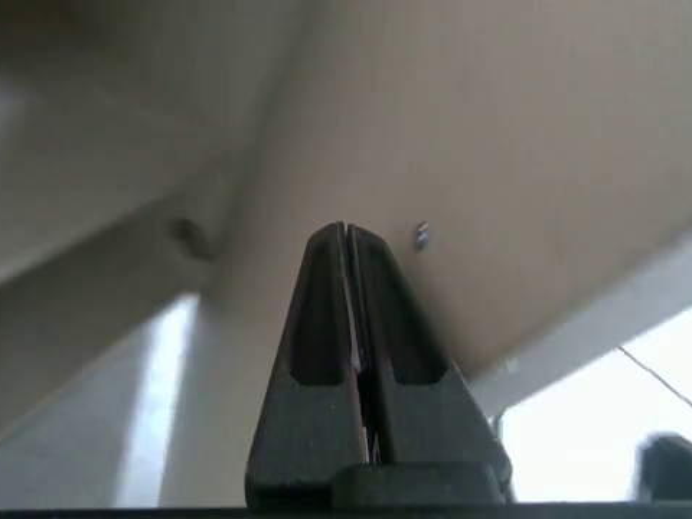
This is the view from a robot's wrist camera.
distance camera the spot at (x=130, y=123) 47.8 cm
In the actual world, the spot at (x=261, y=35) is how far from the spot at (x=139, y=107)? 16.4 cm
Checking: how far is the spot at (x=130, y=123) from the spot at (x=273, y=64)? 16.5 cm
